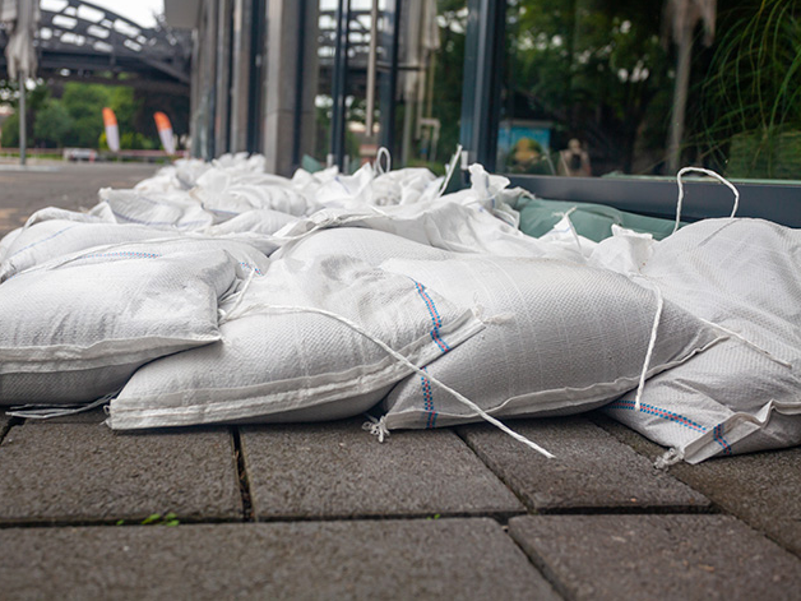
Between the grey paving stone near (106, 476) and the woven polypropylene bag near (297, 350), the distance is 22 centimetres.
Between the grey paving stone near (106, 476) and the spot at pixel (730, 93), the object deeper in the scene is the spot at pixel (730, 93).
The white plastic tie string near (406, 364) lies at roughly 109 centimetres from the camera.
The distance separating the spot at pixel (273, 342) and the white plastic tie string near (406, 364) is roughly 12 centimetres.
